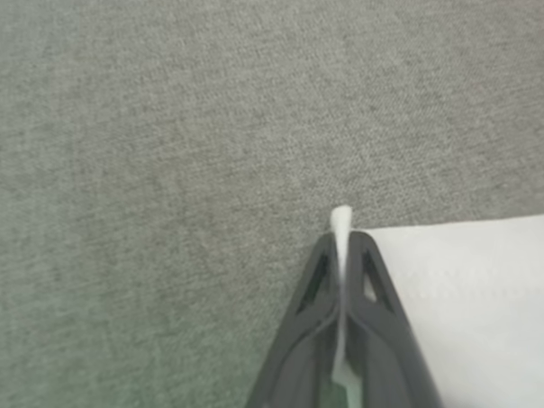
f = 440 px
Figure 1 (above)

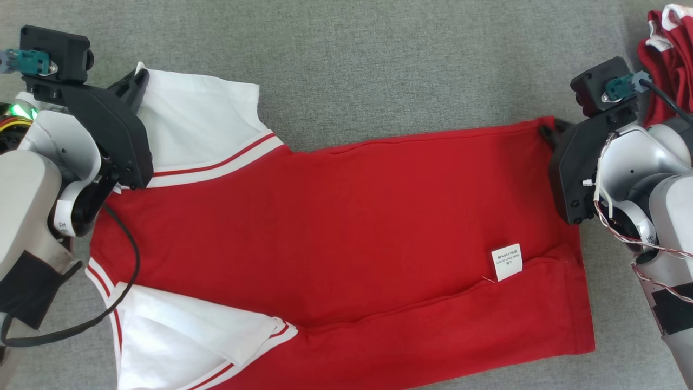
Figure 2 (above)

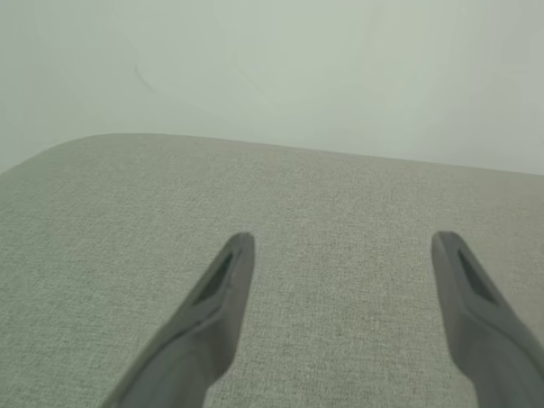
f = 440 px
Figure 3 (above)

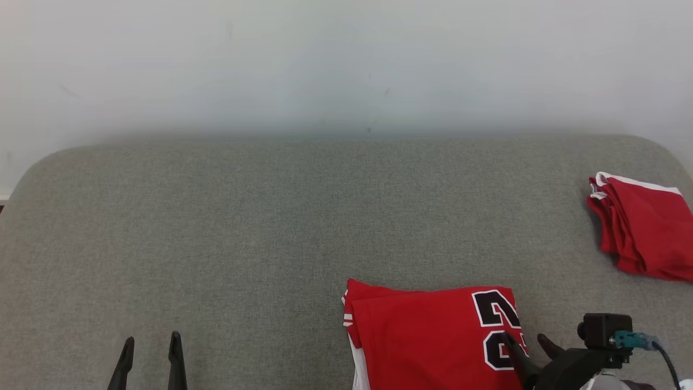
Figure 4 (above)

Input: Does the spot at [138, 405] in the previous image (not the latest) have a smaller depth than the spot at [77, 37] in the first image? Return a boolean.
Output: true
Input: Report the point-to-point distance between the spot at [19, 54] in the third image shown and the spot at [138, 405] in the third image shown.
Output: 73.0 cm
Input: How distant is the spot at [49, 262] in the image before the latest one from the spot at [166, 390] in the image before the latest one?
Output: 27.0 cm
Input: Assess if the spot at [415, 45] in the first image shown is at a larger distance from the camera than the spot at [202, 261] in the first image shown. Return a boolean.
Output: true
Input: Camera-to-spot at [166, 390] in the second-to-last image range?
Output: 7.0 cm
